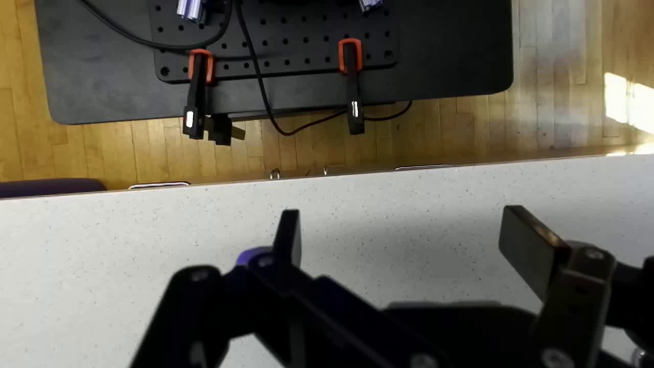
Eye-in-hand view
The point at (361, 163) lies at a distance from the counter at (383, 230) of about 0.916 metres.
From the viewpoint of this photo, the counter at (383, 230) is 0.492 metres away.
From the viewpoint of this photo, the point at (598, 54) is 1.342 metres away.
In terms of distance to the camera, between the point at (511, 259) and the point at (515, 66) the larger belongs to the point at (515, 66).
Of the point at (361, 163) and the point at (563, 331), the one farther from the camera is the point at (361, 163).
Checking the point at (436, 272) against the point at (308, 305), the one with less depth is the point at (308, 305).
